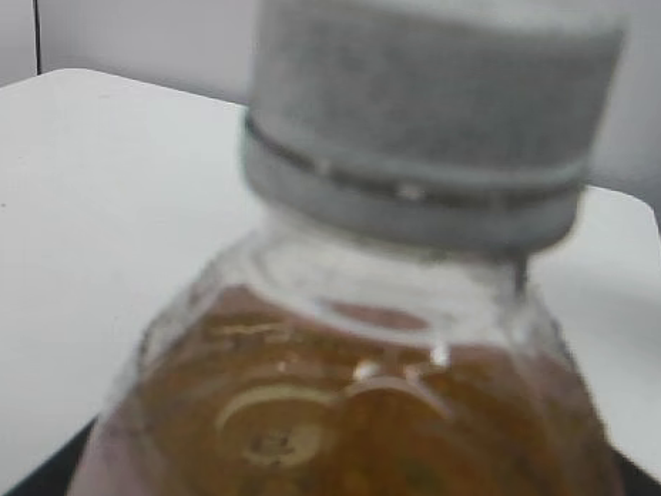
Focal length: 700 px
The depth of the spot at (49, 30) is 72.5 centimeters.
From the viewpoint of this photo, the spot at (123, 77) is 71.1 centimeters away.
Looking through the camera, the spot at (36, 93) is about 63.6 centimeters away.
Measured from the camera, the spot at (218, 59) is 68.0 centimeters away.
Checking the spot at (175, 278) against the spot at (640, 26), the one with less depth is the spot at (175, 278).
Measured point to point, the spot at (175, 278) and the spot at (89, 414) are 11.5 centimeters apart.
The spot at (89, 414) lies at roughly 30.2 centimeters from the camera.
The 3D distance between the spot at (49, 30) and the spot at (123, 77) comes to 9.8 centimeters.
